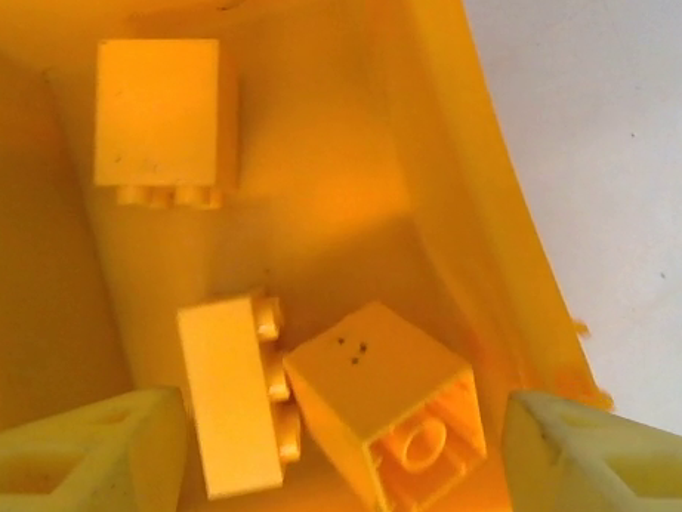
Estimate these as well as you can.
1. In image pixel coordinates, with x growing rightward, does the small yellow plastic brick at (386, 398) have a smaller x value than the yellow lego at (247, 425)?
no
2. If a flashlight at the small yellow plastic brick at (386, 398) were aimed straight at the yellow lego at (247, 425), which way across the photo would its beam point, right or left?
left
